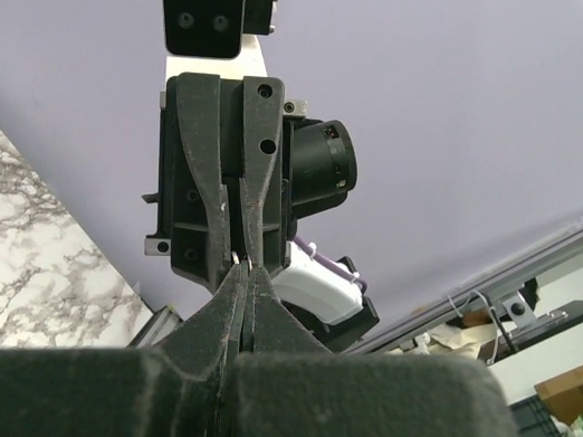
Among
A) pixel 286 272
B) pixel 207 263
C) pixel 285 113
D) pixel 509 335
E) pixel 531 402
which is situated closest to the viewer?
pixel 207 263

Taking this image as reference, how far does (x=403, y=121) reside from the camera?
0.766 metres

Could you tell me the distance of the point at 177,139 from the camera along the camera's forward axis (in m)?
0.220

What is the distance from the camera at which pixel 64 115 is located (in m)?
0.841

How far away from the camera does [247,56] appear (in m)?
0.250

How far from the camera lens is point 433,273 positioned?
85.0 centimetres

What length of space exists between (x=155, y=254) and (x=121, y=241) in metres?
0.742

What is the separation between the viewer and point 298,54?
29.53 inches

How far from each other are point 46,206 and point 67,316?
232mm

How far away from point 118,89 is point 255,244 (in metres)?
0.760

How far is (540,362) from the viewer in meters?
2.762

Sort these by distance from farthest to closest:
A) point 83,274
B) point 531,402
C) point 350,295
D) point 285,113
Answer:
1. point 531,402
2. point 83,274
3. point 350,295
4. point 285,113

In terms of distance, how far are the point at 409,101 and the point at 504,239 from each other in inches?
12.15

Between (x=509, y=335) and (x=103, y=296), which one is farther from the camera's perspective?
(x=103, y=296)

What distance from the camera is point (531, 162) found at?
0.763 m

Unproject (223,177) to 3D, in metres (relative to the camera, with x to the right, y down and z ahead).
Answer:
(-0.032, -0.019, 0.205)

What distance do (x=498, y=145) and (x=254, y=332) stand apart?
77.6 cm

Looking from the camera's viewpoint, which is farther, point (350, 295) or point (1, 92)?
point (1, 92)

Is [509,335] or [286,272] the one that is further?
[509,335]

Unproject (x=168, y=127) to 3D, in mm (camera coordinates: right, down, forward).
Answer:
(-64, -47, 223)

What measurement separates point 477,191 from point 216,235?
0.718m

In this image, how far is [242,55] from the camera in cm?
25.0

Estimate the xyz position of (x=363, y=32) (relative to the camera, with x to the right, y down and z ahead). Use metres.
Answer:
(0.118, -0.306, 0.727)
